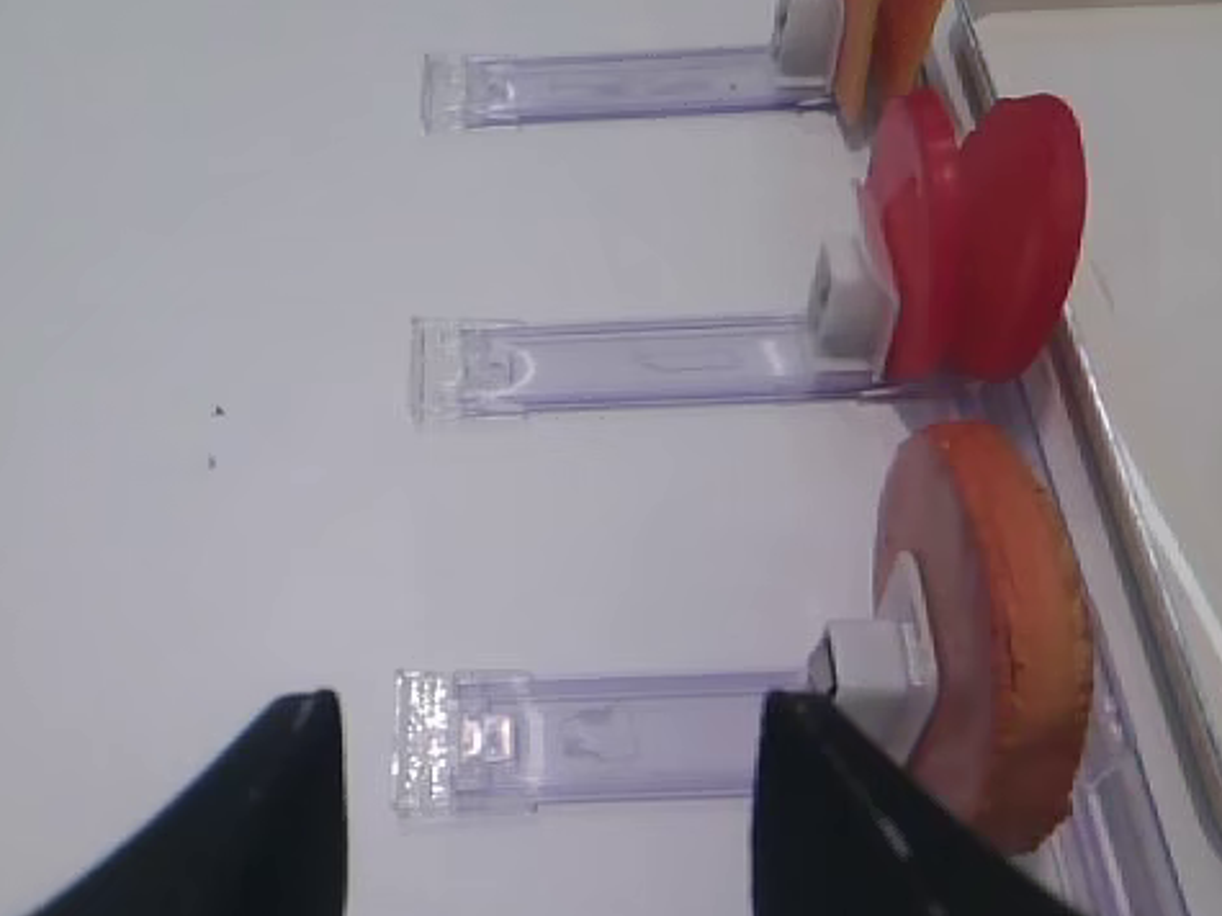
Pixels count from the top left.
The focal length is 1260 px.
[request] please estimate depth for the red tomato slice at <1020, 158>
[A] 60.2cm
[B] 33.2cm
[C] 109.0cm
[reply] B
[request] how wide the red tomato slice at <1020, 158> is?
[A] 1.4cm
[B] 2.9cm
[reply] B
